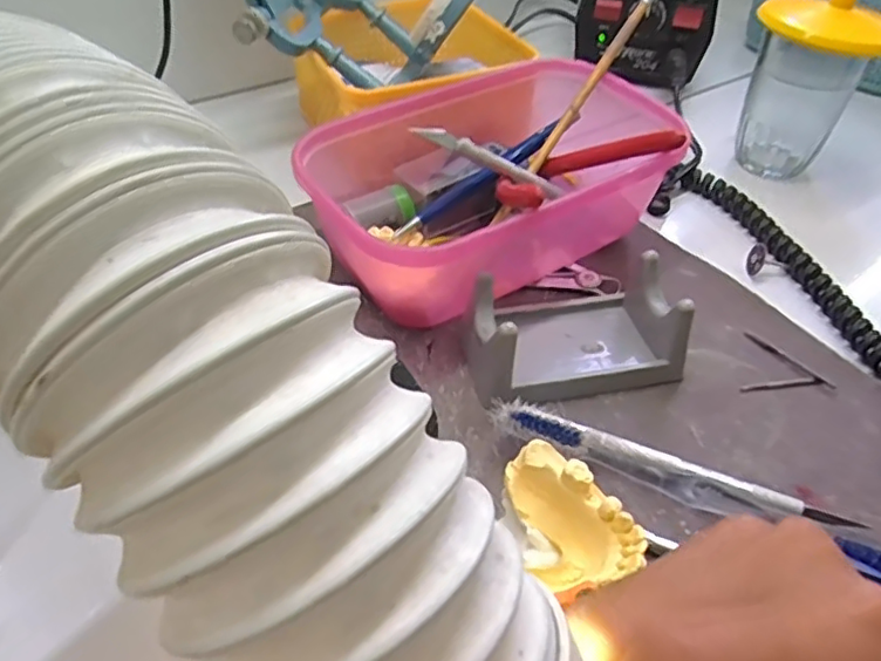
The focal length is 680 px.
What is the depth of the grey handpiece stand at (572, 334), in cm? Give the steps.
Edges: (465, 345), (695, 310)
Actual size ≈ 10.7 cm
Size in pixels = √((695 - 465)² + (345 - 310)²) = 233 px
Distance = focal length · actual size / size in pixels = 680 · 10.7 / 233 = 31.2 cm
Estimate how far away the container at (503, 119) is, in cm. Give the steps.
Edges: (337, 259), (674, 111)
Actual size ≈ 19.9 cm
Size in pixels = √((674 - 337)² + (259 - 111)²) = 368 px
Distance = focal length · actual size / size in pixels = 680 · 19.9 / 368 = 36.8 cm
